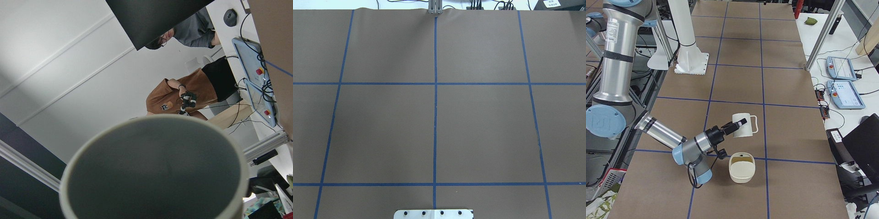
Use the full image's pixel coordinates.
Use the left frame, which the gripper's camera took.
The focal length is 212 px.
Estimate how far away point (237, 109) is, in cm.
166.0
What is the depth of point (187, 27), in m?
1.60
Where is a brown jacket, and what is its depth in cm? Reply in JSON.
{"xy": [202, 87], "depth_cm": 194.6}
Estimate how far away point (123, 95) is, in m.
2.85
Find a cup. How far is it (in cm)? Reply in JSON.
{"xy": [156, 169], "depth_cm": 14.4}
